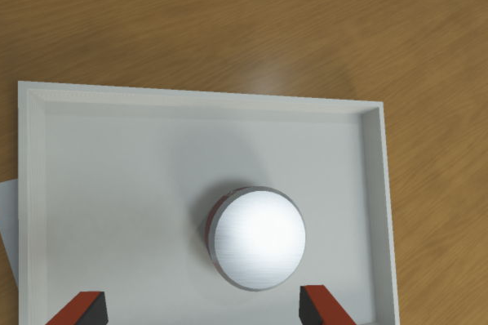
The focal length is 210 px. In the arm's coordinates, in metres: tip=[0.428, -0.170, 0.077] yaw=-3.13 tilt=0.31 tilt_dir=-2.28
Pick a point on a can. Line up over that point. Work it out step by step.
Can: at (255, 237)
Where the gripper would land: (191, 246)
Gap right in the image ≈ 0.048 m
Gap up in the image ≈ 0.012 m
Image right, in the arm's axes = (cos(yaw), sin(yaw)) = (cos(-3.13), sin(-3.13)) = (-1.000, -0.012)
Image up, in the arm's axes = (-sin(yaw), cos(yaw)) = (0.012, -1.000)
Move = gap right × image right + gap up × image up = 0.048 × (-1.000, -0.012) + 0.012 × (0.012, -1.000) = (-0.048, -0.013) m
Goal = tip + move = (0.428, -0.170) + (-0.048, -0.013) = (0.380, -0.183) m
Distance to move = √((-0.048)² + (-0.013)²) = 0.050 m
Already lined up (within 0.02 m)? 0.050 ≥ 0.02, so no
